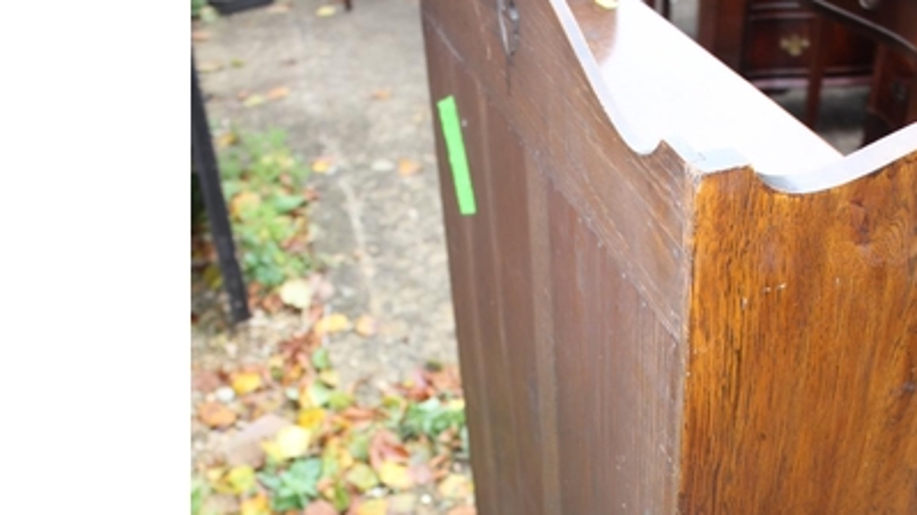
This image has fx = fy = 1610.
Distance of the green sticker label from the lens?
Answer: 1.65 m or so.
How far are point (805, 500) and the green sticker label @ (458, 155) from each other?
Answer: It's about 0.54 m.
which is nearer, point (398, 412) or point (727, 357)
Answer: It looks like point (727, 357) is nearer.
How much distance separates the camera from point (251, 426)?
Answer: Around 2.52 m.
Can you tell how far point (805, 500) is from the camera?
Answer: Somewhere near 1.40 m.
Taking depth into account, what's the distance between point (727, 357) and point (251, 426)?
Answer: Around 1.37 m, point to point.
